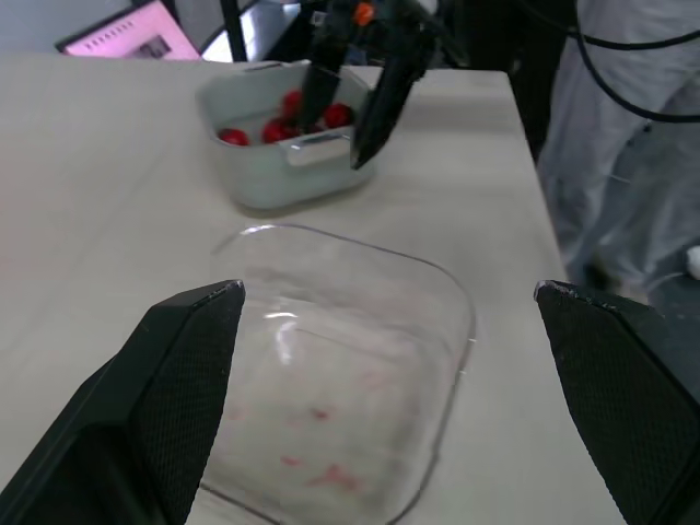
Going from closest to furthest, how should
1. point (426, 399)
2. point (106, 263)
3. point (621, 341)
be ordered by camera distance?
point (621, 341)
point (426, 399)
point (106, 263)

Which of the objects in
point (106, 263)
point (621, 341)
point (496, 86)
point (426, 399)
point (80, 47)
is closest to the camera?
point (621, 341)

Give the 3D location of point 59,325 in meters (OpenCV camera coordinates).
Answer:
(-0.208, 0.047, 0.304)

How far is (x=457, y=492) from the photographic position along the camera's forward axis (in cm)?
22.3

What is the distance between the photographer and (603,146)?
34.09 inches

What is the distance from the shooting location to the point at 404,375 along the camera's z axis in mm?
276

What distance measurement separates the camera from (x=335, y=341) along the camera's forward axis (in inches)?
11.59

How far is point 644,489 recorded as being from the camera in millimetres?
64

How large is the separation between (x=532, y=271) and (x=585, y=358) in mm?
273

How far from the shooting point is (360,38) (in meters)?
0.265

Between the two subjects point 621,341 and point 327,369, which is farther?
point 327,369

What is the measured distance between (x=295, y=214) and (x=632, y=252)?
104.0cm

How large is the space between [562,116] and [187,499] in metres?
1.013

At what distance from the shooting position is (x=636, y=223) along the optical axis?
1049 millimetres

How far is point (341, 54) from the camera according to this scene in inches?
12.14

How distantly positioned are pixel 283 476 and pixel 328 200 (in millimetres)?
238

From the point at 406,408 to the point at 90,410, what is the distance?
8.91 inches

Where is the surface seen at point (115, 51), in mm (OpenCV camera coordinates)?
(-474, -418, 857)

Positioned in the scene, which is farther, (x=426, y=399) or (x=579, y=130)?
(x=579, y=130)

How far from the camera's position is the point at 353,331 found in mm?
298

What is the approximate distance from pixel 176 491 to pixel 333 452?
0.629ft

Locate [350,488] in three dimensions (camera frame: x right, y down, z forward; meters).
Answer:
(0.000, 0.122, 0.228)

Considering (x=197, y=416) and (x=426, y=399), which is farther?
(x=426, y=399)
